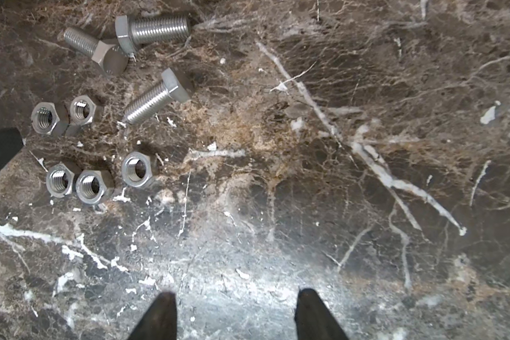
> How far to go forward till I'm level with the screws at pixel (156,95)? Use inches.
Approx. 5.1 inches
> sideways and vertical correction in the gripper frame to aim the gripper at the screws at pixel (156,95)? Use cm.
Left: 5.8 centimetres and up: 2.6 centimetres
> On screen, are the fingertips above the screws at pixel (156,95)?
No
